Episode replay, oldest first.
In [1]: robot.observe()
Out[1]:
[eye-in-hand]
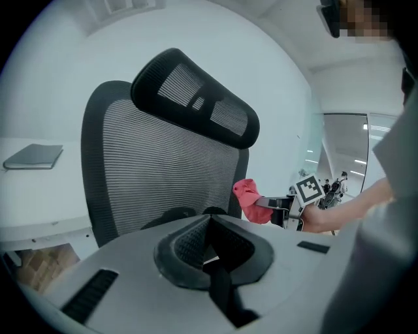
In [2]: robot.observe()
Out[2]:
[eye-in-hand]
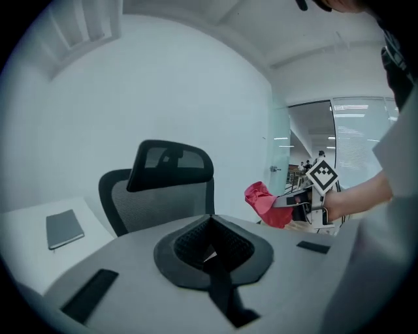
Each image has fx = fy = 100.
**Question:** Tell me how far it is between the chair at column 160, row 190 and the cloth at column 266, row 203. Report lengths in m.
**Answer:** 0.368

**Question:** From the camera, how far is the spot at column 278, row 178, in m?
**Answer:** 1.506

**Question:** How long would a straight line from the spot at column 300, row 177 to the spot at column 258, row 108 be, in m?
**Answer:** 3.677

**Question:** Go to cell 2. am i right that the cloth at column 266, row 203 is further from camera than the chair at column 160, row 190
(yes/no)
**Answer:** no

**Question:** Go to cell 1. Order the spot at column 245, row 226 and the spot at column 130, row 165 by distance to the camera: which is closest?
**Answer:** spot at column 245, row 226

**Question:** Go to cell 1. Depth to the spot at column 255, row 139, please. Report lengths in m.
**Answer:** 0.311

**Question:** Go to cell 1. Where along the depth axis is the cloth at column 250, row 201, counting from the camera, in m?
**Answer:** 0.276

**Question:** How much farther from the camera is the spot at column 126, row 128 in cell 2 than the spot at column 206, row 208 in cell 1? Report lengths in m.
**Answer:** 0.206

